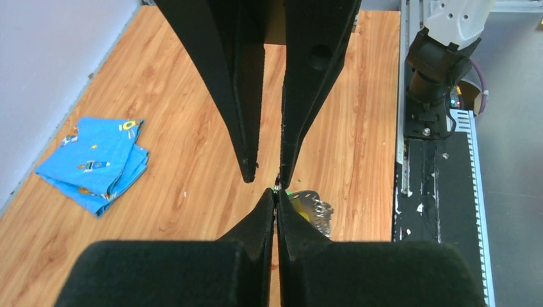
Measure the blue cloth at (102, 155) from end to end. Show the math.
True size ≈ 18.7 cm
Opposite edges: (67, 195), (134, 120)
Apparent size = sqrt((134 - 67)^2 + (195 - 120)^2) = 101 px
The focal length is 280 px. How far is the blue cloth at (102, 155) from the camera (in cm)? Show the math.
Distance = focal length * true size / apparent size = 280 * 18.7 / 101 = 51.8 cm
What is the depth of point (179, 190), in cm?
50.3
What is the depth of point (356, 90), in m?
0.56
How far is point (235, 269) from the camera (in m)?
0.04
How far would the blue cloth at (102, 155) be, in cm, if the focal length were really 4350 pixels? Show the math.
Distance = focal length * true size / apparent size = 4350 * 18.7 / 101 = 805.4 cm
